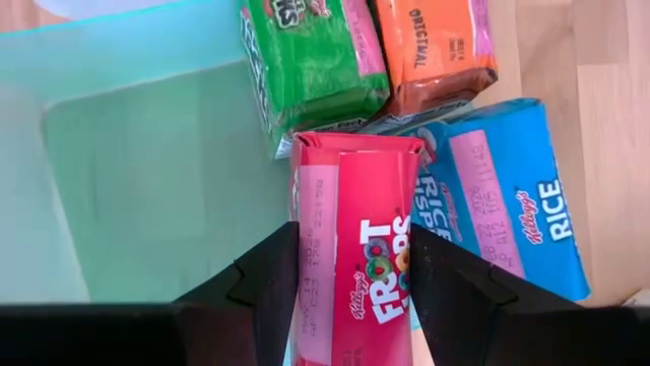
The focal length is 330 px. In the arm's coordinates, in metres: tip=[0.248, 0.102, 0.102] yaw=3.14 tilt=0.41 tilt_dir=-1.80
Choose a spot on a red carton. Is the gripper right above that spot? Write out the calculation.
Red carton: pixel (355, 169)
Going straight down, the gripper lands at: (354, 237)
Error right in the image ≈ -0.003 m
Error up in the image ≈ 0.021 m
Image right, in the arm's axes = (cos(yaw), sin(yaw)) = (cos(3.14), sin(3.14)) = (-1.000, 0.002)
Image up, in the arm's axes = (-sin(yaw), cos(yaw)) = (-0.002, -1.000)
Move = error right × image right + error up × image up = -0.003 × (-1.000, 0.002) + 0.021 × (-0.002, -1.000) = (0.003, -0.021) m
New position = tip + move = (0.248, 0.102) + (0.003, -0.021) = (0.251, 0.081) m
Distance to move = √(0.003² + (-0.021)²) = 0.021 m
Lined up (within 0.02 m)? 0.021 ≥ 0.02, so no
